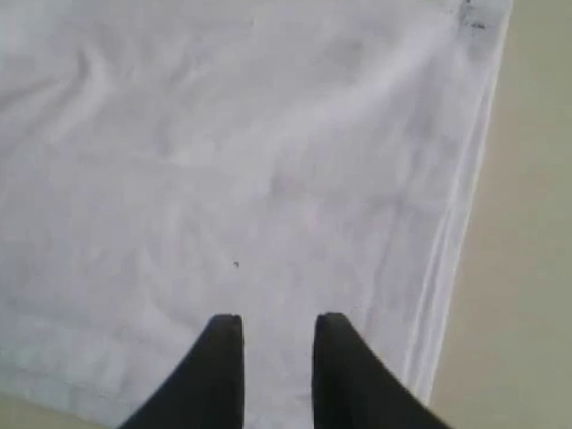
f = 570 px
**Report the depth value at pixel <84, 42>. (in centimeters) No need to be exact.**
32 cm

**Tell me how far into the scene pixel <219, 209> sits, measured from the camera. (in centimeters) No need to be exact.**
30 cm

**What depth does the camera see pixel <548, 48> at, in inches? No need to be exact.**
11 in

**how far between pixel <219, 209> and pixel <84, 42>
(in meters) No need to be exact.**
0.13 m

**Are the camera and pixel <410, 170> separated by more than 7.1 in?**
yep

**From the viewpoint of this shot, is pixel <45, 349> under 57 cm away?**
yep

